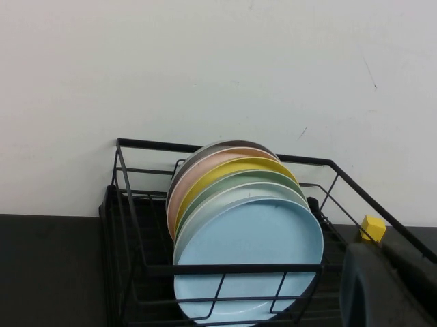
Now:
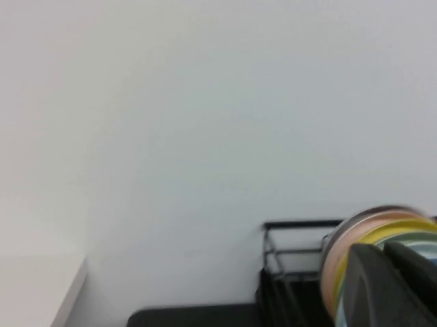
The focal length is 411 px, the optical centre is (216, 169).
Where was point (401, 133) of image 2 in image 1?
[271, 70]
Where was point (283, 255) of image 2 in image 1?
[132, 173]
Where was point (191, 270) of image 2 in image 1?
[26, 177]
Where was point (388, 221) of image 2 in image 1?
[243, 156]
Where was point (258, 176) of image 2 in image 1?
[120, 86]
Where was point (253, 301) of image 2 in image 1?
[96, 215]
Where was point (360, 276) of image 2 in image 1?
on the gripper
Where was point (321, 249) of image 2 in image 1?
[173, 172]
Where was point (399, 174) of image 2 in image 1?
[260, 111]
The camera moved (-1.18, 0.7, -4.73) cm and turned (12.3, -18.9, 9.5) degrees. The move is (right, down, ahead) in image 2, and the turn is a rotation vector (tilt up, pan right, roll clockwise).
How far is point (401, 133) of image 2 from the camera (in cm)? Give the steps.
In image 1: (271, 70)
Lens distortion: small
Corrected for the turn = (271, 70) rotated by (-12.3, 18.9, -9.5) degrees = (405, 135)
Disparity in x = 405 − 401 = 4 px, too small to triangulate
Depth ≈ 69.2 cm
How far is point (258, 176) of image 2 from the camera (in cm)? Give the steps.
In image 1: (120, 86)
Lens distortion: small
Corrected for the turn = (120, 86) rotated by (-12.3, 18.9, -9.5) degrees = (253, 182)
Disparity in y = 182 − 176 = 6 px, too small to triangulate
Depth ≈ 71.2 cm
